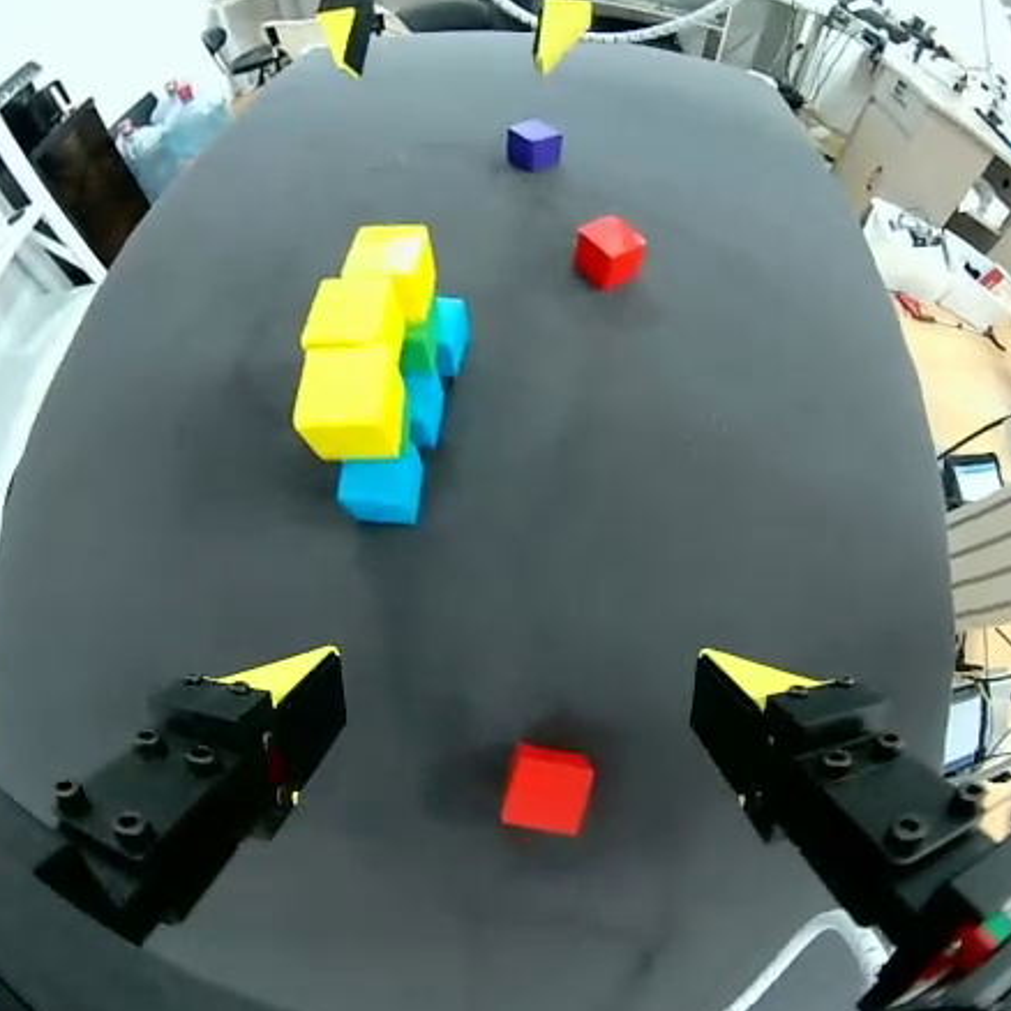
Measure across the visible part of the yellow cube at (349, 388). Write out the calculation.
Actual size ≈ 3.8 cm
Opposite edges: (349, 349), (349, 458)
Apparent size = 458 − 349 = 109 px
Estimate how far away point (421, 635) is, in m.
0.21
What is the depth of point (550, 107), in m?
0.37
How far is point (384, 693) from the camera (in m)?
0.20
